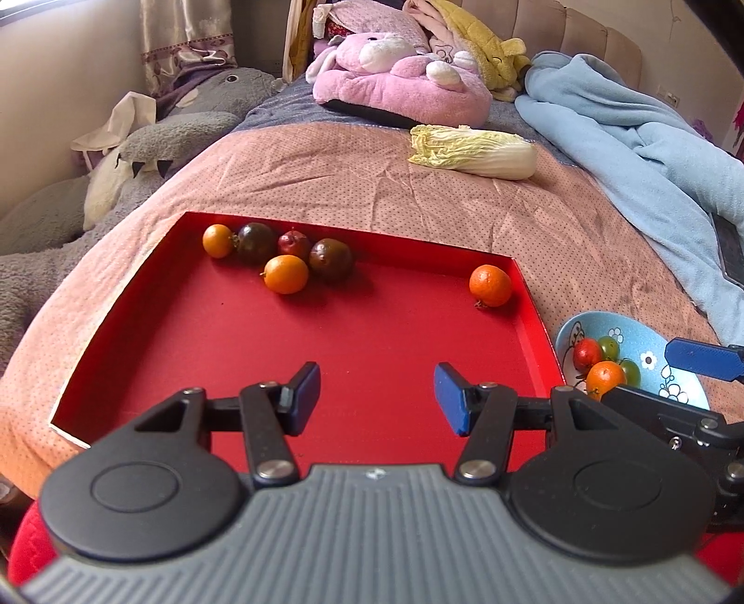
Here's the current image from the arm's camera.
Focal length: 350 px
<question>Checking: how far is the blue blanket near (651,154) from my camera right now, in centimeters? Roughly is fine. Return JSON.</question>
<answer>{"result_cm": 51}</answer>
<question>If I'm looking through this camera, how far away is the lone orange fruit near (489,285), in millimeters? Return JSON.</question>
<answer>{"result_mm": 295}</answer>
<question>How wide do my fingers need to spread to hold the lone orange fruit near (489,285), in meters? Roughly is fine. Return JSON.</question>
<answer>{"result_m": 0.04}</answer>
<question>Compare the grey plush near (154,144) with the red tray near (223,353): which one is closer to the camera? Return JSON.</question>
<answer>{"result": "red tray"}</answer>
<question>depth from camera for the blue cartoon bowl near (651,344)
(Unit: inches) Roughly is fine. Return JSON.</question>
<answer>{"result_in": 11}</answer>
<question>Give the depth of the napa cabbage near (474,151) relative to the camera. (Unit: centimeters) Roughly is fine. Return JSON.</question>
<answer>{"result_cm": 49}</answer>
